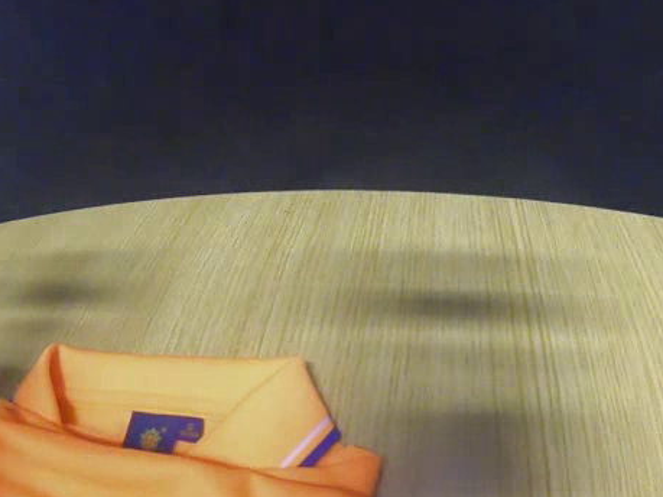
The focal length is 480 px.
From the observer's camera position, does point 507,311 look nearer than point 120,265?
Yes

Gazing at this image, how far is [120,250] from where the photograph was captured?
12.73 inches

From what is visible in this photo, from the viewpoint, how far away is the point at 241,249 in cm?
29.8

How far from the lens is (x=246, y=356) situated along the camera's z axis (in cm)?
22.2

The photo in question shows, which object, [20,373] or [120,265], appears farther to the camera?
[120,265]

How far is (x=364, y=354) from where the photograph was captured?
210 mm

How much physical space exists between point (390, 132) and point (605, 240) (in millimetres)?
155

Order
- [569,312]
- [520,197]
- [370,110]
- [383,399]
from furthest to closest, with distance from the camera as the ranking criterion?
[520,197] > [370,110] > [569,312] > [383,399]

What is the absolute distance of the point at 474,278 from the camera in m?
0.246

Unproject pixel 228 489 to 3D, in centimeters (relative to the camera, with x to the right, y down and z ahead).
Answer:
(-4.4, 10.1, 15.3)

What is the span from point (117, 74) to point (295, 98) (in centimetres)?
11.4

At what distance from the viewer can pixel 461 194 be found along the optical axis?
0.318m

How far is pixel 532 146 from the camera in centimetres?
24.7

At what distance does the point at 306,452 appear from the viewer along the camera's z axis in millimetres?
165

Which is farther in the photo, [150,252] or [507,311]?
[150,252]

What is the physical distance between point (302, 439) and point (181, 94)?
22.6cm

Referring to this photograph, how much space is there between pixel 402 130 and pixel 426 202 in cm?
7.5

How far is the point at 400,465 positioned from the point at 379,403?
0.034 m

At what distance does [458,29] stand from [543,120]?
0.076 m

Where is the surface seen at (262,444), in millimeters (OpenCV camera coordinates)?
(-31, 87, 170)

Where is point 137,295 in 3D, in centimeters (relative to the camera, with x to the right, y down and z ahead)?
(-12.4, 2.7, 27.7)

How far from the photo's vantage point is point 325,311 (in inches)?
9.41

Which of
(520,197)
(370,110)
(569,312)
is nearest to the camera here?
(569,312)
